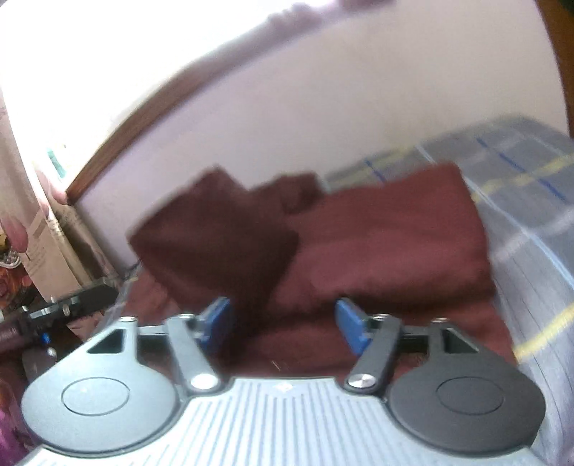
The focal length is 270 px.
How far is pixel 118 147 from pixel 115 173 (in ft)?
0.267

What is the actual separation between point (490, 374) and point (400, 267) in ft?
0.532

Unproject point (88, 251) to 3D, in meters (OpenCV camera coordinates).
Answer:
(-0.666, 0.015, 0.732)

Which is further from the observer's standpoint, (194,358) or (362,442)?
(194,358)

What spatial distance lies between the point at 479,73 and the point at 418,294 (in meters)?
0.570

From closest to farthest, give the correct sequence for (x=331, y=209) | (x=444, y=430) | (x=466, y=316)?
(x=444, y=430) < (x=466, y=316) < (x=331, y=209)

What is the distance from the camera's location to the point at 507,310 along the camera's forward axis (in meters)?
0.165

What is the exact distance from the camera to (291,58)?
0.455 m

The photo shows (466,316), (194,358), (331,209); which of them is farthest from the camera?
(331,209)

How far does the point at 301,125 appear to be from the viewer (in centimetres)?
52.5

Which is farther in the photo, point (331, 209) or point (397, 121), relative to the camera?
point (397, 121)

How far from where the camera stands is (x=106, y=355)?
0.193ft

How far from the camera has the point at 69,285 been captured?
67.3 cm

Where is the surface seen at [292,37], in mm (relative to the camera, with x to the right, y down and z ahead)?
(16, -435, 432)

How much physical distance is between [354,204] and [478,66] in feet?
1.604

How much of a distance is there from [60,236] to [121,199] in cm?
27.6

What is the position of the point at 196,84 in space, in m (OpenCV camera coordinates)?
(-0.196, -0.362, 0.494)

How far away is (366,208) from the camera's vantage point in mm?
312

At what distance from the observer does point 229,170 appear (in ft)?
1.967

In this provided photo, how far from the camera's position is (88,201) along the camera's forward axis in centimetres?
70.7

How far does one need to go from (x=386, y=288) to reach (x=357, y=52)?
19.37 inches

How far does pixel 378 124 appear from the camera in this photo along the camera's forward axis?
19.59 inches
